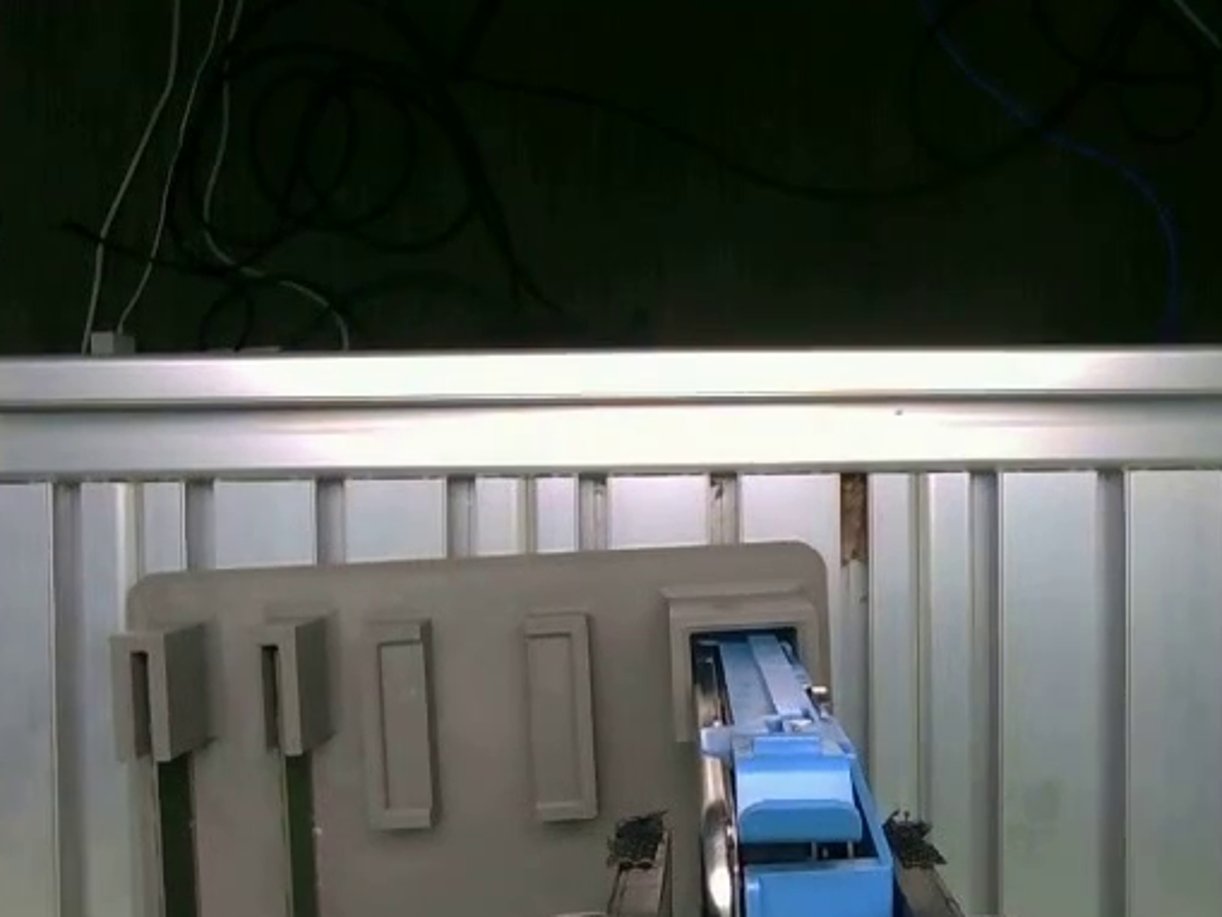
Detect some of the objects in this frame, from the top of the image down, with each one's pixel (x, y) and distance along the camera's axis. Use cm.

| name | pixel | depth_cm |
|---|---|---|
| black cable | [762, 178] | 111.5 |
| black cable | [433, 282] | 111.3 |
| black cable | [236, 286] | 111.4 |
| gray plastic holder | [558, 646] | 27.3 |
| gray plastic holder | [294, 656] | 25.7 |
| gray plastic holder | [394, 670] | 27.2 |
| gray plastic holder | [159, 678] | 25.6 |

